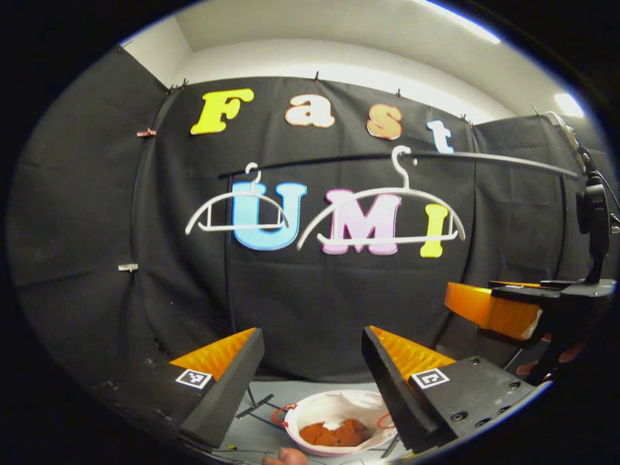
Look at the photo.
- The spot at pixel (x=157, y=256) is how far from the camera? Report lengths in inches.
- Approximately 29.7 inches.
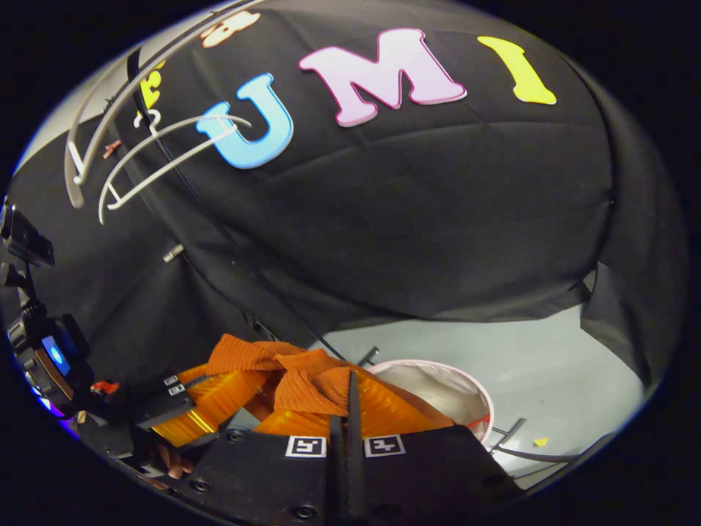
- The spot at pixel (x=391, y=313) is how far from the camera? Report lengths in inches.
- Approximately 44.7 inches.
